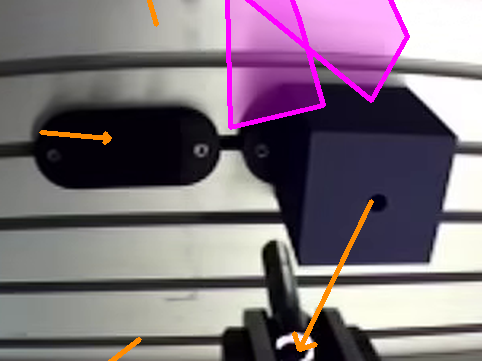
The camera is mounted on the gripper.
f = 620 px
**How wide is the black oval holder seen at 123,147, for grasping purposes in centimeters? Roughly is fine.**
4

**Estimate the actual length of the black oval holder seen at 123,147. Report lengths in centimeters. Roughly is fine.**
11

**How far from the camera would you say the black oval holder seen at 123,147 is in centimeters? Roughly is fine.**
33

